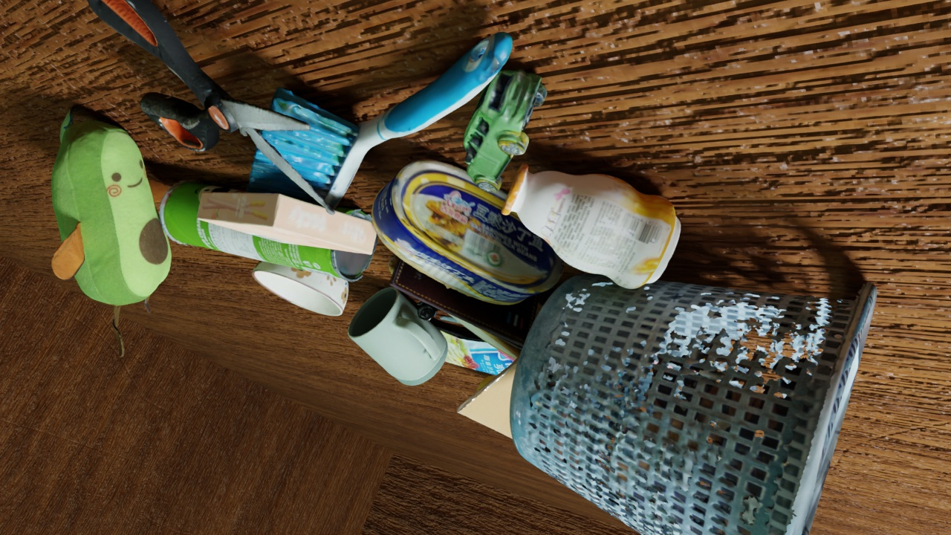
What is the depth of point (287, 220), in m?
0.535
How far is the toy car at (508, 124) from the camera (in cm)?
40.3
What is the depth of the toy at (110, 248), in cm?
71.4
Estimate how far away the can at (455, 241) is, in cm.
51.7
